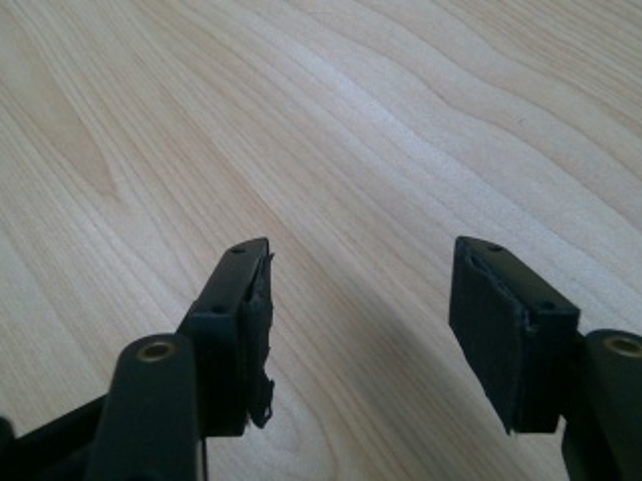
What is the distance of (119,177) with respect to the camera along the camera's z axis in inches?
6.20

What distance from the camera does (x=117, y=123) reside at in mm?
164

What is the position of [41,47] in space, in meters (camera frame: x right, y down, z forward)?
(-0.115, -0.080, 0.179)

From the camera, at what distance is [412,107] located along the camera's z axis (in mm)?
151

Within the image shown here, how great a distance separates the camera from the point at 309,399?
0.422 ft

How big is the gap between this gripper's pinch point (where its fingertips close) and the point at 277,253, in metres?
0.038

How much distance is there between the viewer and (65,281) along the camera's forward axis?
14.9 centimetres

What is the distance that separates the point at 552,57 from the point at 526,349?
0.405ft

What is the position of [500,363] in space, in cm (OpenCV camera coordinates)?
(3.2, 2.2, 7.7)

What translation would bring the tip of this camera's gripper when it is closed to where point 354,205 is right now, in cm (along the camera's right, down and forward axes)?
(0.1, -1.8, 3.1)

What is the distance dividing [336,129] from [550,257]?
0.265ft

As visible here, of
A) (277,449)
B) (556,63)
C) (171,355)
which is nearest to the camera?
(171,355)

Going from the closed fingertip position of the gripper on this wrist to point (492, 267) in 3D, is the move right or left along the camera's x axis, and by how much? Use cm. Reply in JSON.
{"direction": "right", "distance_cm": 2.3}

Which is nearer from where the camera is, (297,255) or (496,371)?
(496,371)

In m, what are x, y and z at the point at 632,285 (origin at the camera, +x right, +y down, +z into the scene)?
(0.091, 0.013, 0.126)

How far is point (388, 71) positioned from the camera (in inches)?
6.13

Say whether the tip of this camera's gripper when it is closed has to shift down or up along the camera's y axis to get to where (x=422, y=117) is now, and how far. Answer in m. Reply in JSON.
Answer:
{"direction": "up", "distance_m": 0.049}

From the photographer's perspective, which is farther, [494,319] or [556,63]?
[556,63]

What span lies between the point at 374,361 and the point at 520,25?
129 millimetres

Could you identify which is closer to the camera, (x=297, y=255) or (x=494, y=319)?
(x=494, y=319)

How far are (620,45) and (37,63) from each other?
22.1cm

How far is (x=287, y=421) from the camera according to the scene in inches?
5.03

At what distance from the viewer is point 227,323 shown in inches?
2.72

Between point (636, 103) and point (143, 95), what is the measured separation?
0.173m

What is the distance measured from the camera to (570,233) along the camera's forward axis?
0.132 meters

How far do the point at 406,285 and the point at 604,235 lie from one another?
62 millimetres

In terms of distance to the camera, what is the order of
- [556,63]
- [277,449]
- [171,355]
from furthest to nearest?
[556,63] → [277,449] → [171,355]
